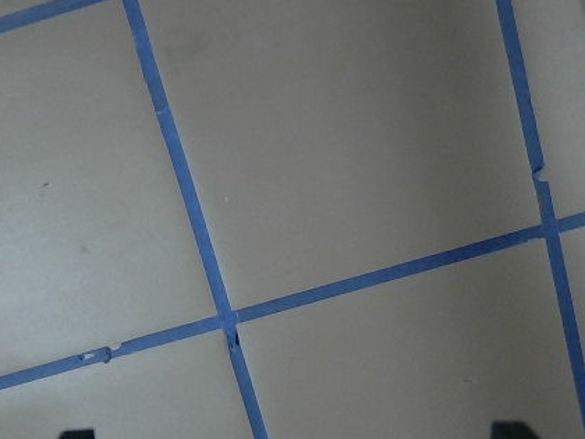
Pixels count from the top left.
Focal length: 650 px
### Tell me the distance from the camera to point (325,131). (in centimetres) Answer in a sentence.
The camera is separated from point (325,131) by 44.7 cm.

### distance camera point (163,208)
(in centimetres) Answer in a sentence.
The depth of point (163,208) is 44.8 cm.

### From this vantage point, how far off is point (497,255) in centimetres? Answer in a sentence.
As far as I can tell, point (497,255) is 47.6 cm from the camera.

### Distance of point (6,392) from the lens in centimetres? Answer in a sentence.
In this image, the depth of point (6,392) is roughly 46.6 cm.

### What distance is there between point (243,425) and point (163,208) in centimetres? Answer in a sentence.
The segment joining point (243,425) and point (163,208) has a length of 17.5 cm.

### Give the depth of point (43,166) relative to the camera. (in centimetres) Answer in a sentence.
Point (43,166) lies at roughly 43.5 cm from the camera.

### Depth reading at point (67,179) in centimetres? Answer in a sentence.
The picture puts point (67,179) at a depth of 43.8 cm.

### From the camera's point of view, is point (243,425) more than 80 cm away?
nope

